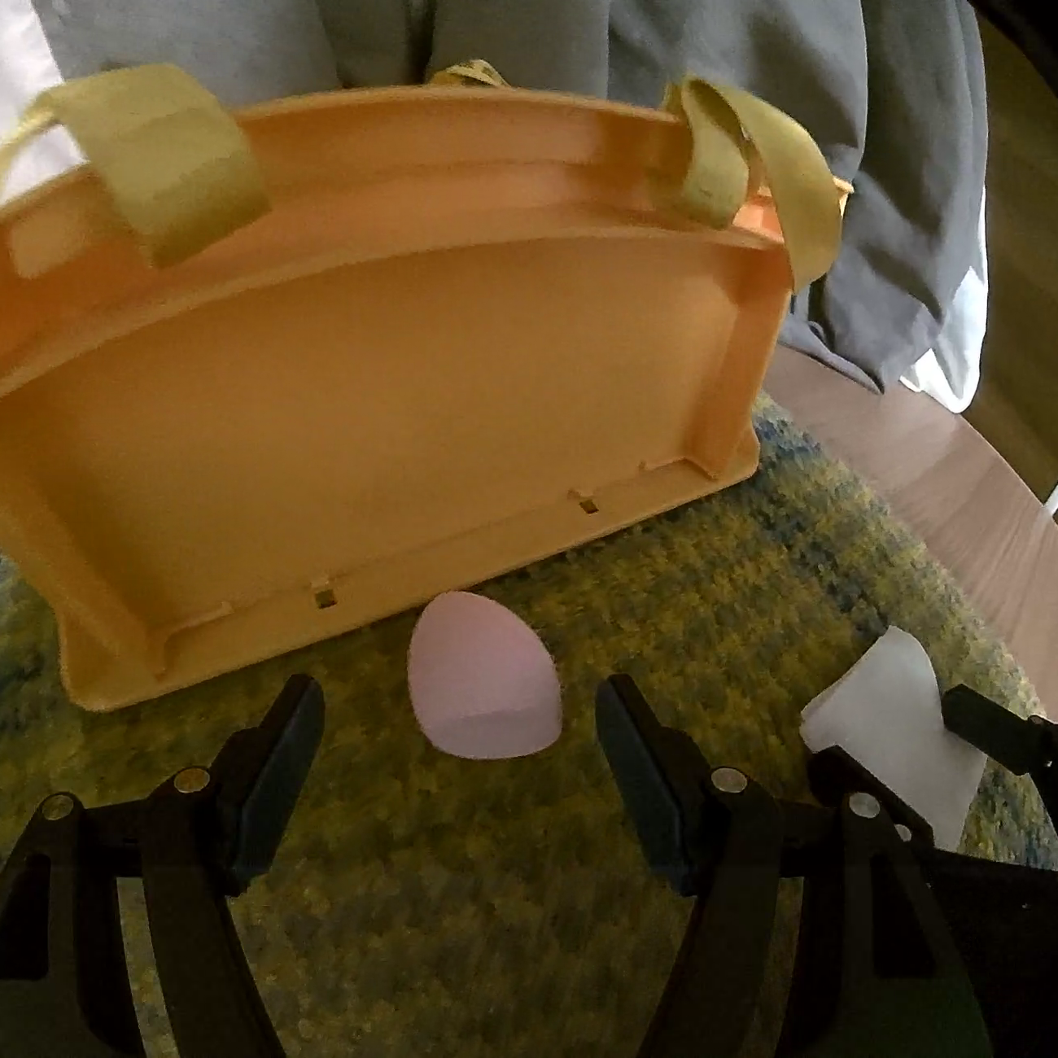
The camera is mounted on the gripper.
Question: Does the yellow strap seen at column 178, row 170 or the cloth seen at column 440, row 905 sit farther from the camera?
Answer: the cloth

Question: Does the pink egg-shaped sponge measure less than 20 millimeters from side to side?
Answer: no

